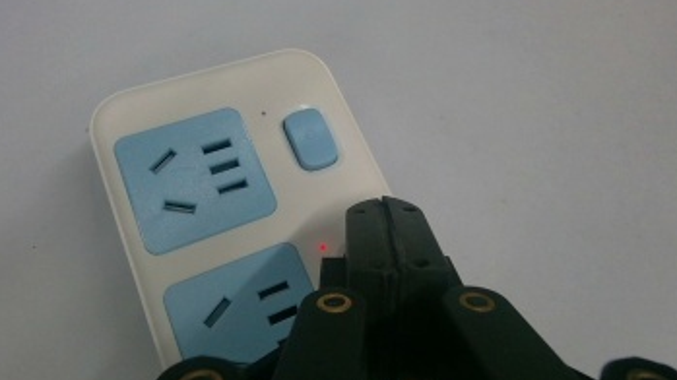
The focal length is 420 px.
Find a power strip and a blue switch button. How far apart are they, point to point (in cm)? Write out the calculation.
Power strip: at (237, 163), depth ≈ 11.5 cm
Blue switch button: at (311, 142), depth ≈ 12.1 cm
Difference across the image ≈ 2.1 cm
Depth difference = 12.1 − 11.5 = 0.6 cm
Straight-line distance = √(difference across the image² + depth difference²) = √(2.1² + 0.6²) = 2.2 cm
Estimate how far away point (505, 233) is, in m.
0.154
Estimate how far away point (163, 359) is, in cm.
9.8
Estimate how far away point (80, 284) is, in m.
0.126
